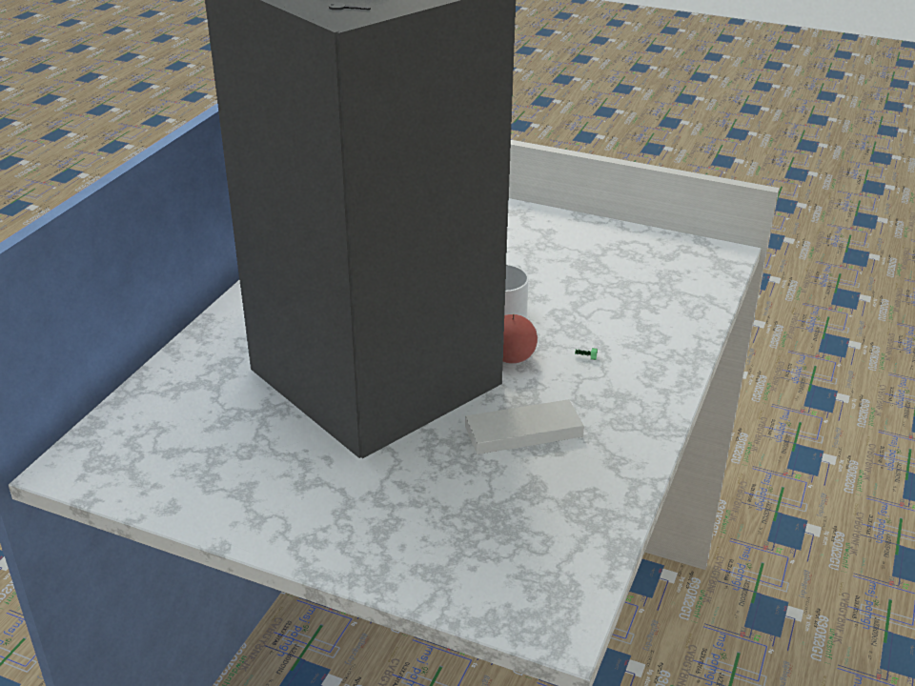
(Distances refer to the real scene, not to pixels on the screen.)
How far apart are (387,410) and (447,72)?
0.477 metres

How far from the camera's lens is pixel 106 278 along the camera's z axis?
1.638m

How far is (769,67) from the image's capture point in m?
5.164

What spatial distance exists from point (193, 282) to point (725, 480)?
152.7cm

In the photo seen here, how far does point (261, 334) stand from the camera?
1652 millimetres

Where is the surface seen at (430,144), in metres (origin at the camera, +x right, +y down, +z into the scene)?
(-0.034, -0.248, 1.377)

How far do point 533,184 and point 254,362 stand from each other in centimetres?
74.3

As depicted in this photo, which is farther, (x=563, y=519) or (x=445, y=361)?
(x=445, y=361)

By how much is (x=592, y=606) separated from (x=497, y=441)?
12.10 inches

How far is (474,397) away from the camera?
1.672 meters

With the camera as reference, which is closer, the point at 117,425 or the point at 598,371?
the point at 117,425

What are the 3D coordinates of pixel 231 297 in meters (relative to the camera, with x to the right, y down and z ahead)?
(-0.390, -0.078, 1.904)

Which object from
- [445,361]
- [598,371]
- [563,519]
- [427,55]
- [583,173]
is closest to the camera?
[427,55]

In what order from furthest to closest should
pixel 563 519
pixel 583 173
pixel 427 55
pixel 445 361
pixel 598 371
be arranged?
1. pixel 583 173
2. pixel 598 371
3. pixel 445 361
4. pixel 563 519
5. pixel 427 55

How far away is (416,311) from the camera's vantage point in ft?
4.909

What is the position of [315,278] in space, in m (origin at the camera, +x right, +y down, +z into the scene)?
(-0.188, -0.085, 1.458)

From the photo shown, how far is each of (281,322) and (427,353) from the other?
21.7 centimetres

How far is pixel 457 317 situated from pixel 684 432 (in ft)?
1.230

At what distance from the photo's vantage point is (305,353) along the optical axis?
5.126ft

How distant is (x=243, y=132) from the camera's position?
145.6cm

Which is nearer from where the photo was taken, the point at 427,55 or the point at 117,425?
the point at 427,55

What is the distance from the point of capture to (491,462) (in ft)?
5.096

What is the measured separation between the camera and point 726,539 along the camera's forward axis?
261.7 cm
